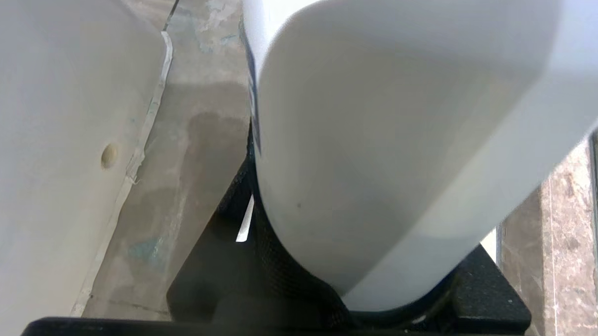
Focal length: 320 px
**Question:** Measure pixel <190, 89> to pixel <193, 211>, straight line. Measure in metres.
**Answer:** 0.105

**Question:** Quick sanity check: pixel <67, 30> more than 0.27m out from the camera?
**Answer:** no

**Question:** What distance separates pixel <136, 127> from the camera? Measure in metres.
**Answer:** 0.244

